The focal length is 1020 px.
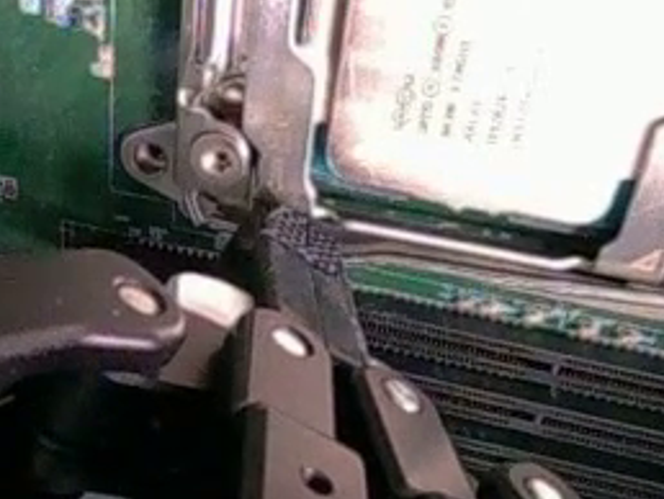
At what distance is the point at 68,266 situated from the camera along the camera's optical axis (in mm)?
109

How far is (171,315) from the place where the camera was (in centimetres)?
11.1

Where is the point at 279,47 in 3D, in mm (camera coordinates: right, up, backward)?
(-7, 27, -139)

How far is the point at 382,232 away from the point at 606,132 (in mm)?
33

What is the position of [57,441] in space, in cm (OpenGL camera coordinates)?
(-3.0, -2.1, -10.7)

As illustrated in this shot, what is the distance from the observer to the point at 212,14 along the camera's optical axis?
139mm

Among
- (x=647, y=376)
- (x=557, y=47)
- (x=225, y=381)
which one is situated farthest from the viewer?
(x=647, y=376)

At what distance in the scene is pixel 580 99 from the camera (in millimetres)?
134

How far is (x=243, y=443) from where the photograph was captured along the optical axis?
0.305 ft

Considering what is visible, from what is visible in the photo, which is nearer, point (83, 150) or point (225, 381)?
point (225, 381)

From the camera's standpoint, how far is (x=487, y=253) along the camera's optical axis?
14.8 cm

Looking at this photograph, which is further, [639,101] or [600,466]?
[600,466]

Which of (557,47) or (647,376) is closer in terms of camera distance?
(557,47)

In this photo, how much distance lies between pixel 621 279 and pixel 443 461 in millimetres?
45

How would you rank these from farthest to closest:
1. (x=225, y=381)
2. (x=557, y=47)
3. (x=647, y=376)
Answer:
(x=647, y=376) > (x=557, y=47) > (x=225, y=381)

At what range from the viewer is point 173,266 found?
0.17 metres

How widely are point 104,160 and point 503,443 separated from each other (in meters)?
0.08

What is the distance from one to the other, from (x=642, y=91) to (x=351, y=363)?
4.9 cm

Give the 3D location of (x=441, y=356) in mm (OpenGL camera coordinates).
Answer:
(17, -17, -164)

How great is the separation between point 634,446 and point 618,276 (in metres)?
0.03

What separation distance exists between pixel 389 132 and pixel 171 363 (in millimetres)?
48

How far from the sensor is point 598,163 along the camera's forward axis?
0.453ft

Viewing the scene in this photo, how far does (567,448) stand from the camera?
16.8 cm
